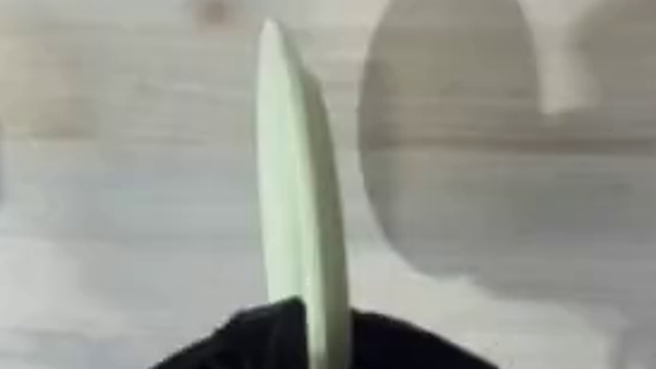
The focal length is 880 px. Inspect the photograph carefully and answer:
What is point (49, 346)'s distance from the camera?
41.1 centimetres

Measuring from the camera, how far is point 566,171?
31.9 centimetres

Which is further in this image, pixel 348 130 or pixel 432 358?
pixel 348 130

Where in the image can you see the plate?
[305,226]

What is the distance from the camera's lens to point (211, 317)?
379 millimetres

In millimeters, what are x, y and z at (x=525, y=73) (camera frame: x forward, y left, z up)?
(313, -69, 39)

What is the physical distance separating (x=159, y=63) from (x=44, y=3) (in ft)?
0.185

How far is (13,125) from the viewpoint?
382 mm

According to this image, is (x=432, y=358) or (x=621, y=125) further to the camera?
(x=621, y=125)

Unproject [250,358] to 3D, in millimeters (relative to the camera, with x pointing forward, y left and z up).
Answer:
(162, 15, -33)

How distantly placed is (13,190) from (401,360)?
0.910ft

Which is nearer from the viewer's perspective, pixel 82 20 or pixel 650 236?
pixel 650 236

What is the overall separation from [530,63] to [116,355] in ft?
0.742

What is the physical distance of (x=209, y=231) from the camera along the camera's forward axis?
1.205 feet

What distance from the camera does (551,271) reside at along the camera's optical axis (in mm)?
330

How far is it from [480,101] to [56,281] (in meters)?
0.209

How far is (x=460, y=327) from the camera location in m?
0.347

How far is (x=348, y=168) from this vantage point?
0.343 m
